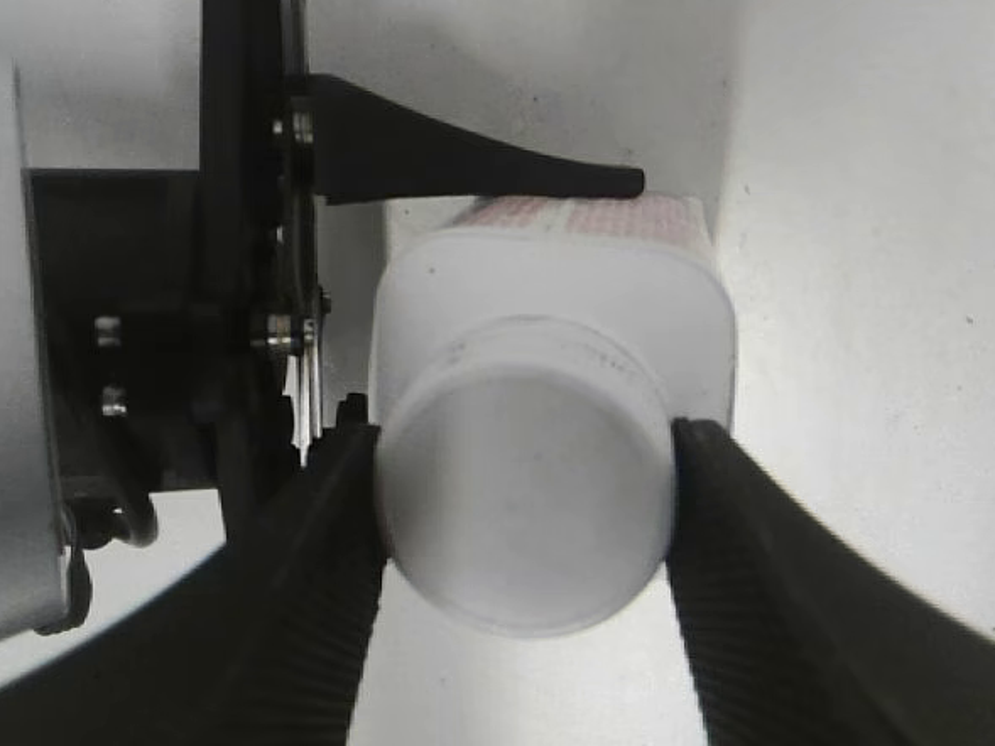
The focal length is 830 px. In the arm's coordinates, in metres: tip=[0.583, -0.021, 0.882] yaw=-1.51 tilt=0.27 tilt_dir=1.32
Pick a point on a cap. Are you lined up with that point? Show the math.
Cap: pixel (526, 485)
Going straight down, the gripper lands at: (530, 484)
Offset right in the picture ≈ 0.004 m
Offset up in the picture ≈ 0.012 m
Picture right, in the arm's axes = (cos(yaw), sin(yaw)) = (cos(-1.51), sin(-1.51)) = (0.061, -0.998)
Picture up, in the arm's axes = (-sin(yaw), cos(yaw)) = (0.998, 0.061)
Move = offset right · picture right + offset up · picture up = 0.004 · (0.061, -0.998) + 0.012 · (0.998, 0.061) = (0.012, -0.003) m
New position = tip + move = (0.583, -0.021) + (0.012, -0.003) = (0.595, -0.024) m
Length of the move = √(0.012² + (-0.003)²) = 0.012 m
Lined up (within 0.02 m)? 0.012 < 0.02, so yes
